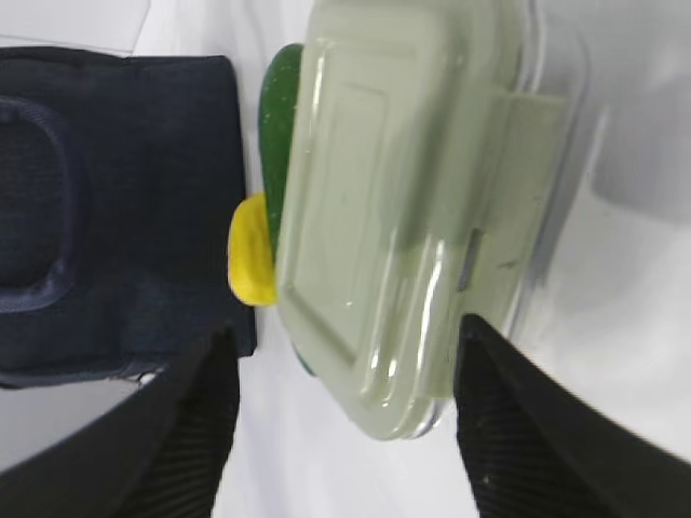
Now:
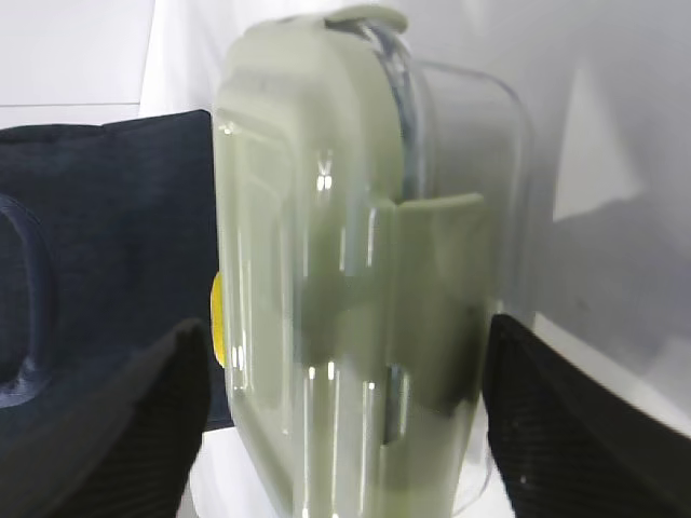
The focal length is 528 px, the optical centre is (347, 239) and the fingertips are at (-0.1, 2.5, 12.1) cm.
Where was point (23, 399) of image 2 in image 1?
[45, 303]
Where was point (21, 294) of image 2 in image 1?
[46, 205]
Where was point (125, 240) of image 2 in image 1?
[146, 167]
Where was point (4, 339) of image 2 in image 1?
[24, 247]
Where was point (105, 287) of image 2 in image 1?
[125, 209]
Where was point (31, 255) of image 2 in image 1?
[69, 165]
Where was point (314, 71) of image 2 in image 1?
out of view
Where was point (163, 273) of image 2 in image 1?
[181, 203]
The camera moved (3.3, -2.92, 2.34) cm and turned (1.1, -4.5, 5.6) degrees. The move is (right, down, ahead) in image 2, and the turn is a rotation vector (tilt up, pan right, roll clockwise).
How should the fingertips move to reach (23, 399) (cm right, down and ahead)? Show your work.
Match in image 1: (45, 303)
Lens distortion: small
Without the rotation = (45, 303) rotated by (-1.1, 4.5, -5.6) degrees = (105, 337)
Disparity in x = 105 - 23 = 82 px
Pixels from centre = 105 - 347 = -242 px
Depth = (focal length * move right - pixels from centre * move ahead) / disparity = (528 * 3.3 - (-242) * 2.34) / 82 = (1742.4 - (-566.28)) / 82 = 2308.68 / 82 = 28.2 cm
Right of the camera: about -17.1 cm
Down from the camera: about 8.5 cm
Offset = (right, down, depth) - fingertips = (-17.1, 8.5, 28.2) - (-0.1, 2.5, 12.1) = (-17.0, 6.0, 16.1) cm
If I closed now, would that point be between the fingertips? no
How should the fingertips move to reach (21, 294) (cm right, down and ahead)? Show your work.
Match in image 1: (46, 205)
Lens distortion: small
Without the rotation = (46, 205) rotated by (-1.1, 4.5, -5.6) degrees = (97, 243)
Disparity in x = 97 - 21 = 76 px
Pixels from centre = 97 - 347 = -250 px
Depth = (focal length * move right - pixels from centre * move ahead) / disparity = (528 * 3.3 - (-250) * 2.34) / 76 = (1742.4 - (-585)) / 76 = 2327.4 / 76 = 30.6 cm
Right of the camera: about -18.7 cm
Down from the camera: about 3.1 cm
Offset = (right, down, depth) - fingertips = (-18.7, 3.1, 30.6) - (-0.1, 2.5, 12.1) = (-18.6, 0.6, 18.5) cm
If I closed now, would that point be between the fingertips? no
